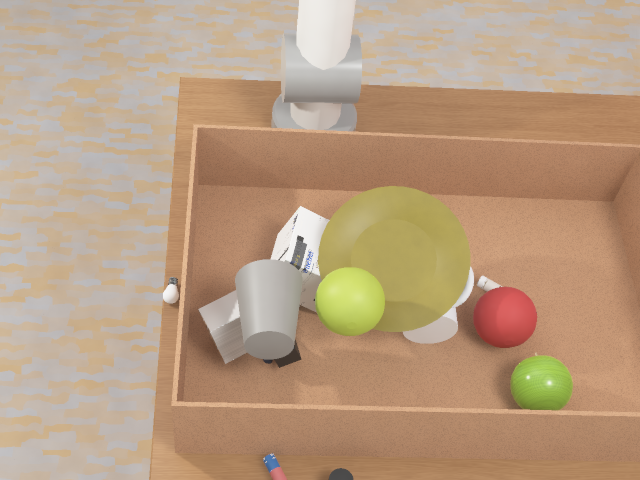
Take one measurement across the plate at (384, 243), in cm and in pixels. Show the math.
Physical size ≈ 18.2 cm
Endpoints: (343, 205), (451, 306)
Size in pixels = √((451 − 343)² + (306 − 205)²) = 148 px
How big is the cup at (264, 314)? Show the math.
Physical size ≈ 11.2 cm
Endpoints: (259, 358), (271, 259)
Size in pixels = √((271 − 259)² + (358 − 259)²) = 100 px
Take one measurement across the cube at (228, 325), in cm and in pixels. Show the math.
Physical size ≈ 7.2 cm
Endpoints: (216, 300), (243, 354)
Size in pixels = √((243 − 216)² + (354 − 300)²) = 60 px
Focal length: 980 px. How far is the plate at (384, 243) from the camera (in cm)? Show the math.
Depth = focal length × physical size / size in pixels = 980 × 18.2 / 148 = 120.5 cm
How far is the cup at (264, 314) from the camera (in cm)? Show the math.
Depth = focal length × physical size / size in pixels = 980 × 11.2 / 100 = 109.8 cm
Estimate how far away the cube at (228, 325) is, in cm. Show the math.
Depth = focal length × physical size / size in pixels = 980 × 7.2 / 60 = 117.6 cm
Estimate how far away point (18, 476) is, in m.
1.811
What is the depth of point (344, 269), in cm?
112.0
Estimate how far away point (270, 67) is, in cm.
249.6
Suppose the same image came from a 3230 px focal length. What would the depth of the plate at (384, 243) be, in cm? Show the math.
Depth = focal length × physical size / size in pixels = 3230 × 18.2 / 148 = 397.2 cm
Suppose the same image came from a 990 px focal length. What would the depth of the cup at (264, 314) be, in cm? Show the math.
Depth = focal length × physical size / size in pixels = 990 × 11.2 / 100 = 110.9 cm
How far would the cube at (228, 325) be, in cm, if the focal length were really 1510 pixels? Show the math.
Depth = focal length × physical size / size in pixels = 1510 × 7.2 / 60 = 181.2 cm
